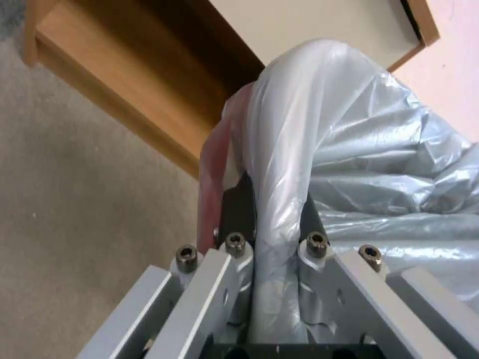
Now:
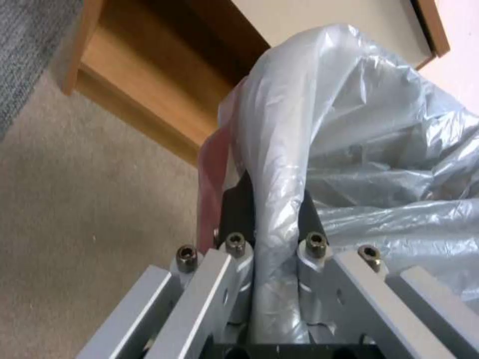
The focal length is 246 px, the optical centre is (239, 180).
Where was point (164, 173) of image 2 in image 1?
[131, 160]
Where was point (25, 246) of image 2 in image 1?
out of view
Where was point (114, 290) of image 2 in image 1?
[50, 275]
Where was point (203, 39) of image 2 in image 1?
[191, 27]
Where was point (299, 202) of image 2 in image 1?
moved
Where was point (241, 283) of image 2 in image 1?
moved
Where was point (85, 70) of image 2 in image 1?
[40, 39]
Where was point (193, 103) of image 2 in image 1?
[168, 91]
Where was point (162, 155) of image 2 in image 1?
[131, 141]
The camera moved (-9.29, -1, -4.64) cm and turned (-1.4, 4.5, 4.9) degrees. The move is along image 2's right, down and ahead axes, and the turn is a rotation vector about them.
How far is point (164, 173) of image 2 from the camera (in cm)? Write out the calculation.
Match in image 1: (131, 160)
Lens distortion: small
Without the rotation = (131, 160) rotated by (1.4, -4.5, -4.9) degrees = (105, 164)
Parallax in x = 105 - 164 = -59 px
Pixels from centre = 105 - 239 = -134 px
Depth = (focal length * move right - pixels from centre * move ahead) / parallax = (246 * (-9.29) - (-134) * (-4.64)) / (-59) = (-2285.34 - 621.76) / (-59) = -2907.1 / (-59) = 49.3 cm
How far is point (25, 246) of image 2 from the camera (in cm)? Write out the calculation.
Match in image 1: out of view, so can't triangulate
Estimated depth: about 31.5 cm
